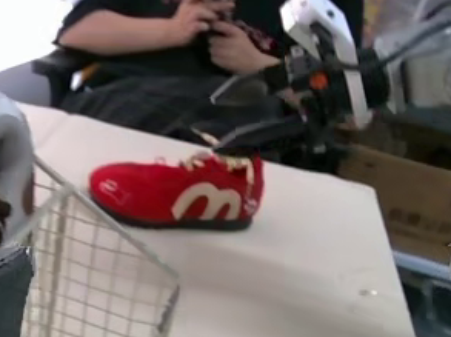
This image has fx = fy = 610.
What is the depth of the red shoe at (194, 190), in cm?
57.1
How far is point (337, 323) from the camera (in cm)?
49.0
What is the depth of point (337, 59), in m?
0.452
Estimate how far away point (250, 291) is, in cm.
50.3
